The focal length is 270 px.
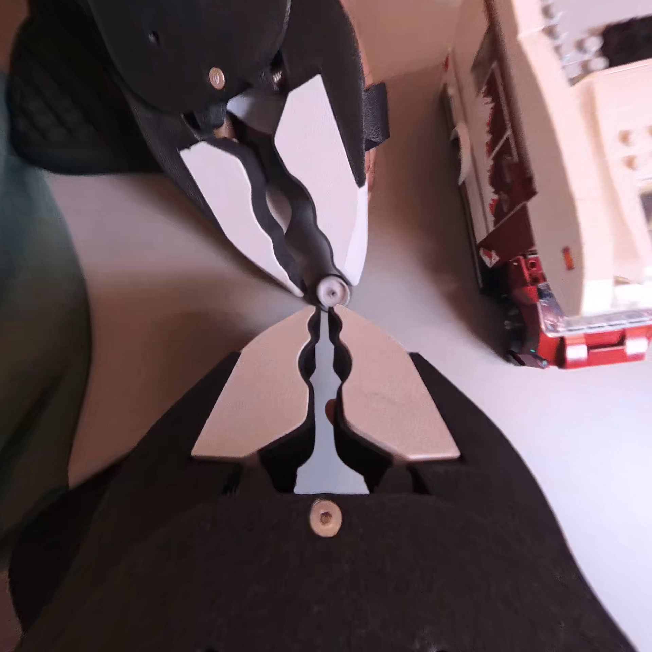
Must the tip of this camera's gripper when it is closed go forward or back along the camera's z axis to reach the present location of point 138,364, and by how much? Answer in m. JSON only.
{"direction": "forward", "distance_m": 0.049}

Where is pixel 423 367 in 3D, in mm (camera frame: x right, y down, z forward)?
(32, 14, 89)

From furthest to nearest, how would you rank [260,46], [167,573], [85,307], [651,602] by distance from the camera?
[85,307]
[651,602]
[260,46]
[167,573]

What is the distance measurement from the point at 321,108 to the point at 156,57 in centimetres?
6.2

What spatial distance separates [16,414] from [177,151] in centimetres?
18.9

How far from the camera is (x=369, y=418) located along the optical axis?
7.2 cm

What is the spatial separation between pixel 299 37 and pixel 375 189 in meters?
0.10

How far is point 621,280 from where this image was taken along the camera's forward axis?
0.287 feet

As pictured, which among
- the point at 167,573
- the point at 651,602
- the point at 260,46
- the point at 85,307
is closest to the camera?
the point at 167,573

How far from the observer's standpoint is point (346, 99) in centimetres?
10.0

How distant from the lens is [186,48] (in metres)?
0.10

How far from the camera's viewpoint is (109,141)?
0.18 meters

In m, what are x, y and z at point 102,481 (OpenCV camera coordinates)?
(-0.143, 0.100, 0.176)

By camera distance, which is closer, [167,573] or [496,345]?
[167,573]

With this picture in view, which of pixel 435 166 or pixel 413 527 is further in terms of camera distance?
pixel 435 166

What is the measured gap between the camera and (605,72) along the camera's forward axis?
0.09 m

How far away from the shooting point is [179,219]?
0.643ft

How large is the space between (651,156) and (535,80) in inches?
1.76

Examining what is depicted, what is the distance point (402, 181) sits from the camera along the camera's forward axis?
0.580 feet

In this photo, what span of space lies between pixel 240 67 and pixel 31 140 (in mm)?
208

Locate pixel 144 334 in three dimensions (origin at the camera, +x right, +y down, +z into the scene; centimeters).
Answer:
(-12.9, 0.6, 19.4)

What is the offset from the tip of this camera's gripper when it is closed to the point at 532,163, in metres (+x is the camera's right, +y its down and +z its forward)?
(0.079, -0.053, -0.040)

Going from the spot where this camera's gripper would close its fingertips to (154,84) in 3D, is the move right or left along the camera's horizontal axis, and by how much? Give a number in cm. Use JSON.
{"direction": "left", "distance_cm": 6.5}

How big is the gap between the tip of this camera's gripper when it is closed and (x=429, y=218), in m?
0.09

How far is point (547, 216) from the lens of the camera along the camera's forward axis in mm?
100

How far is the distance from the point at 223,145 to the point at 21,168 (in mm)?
203

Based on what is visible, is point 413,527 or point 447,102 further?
point 447,102
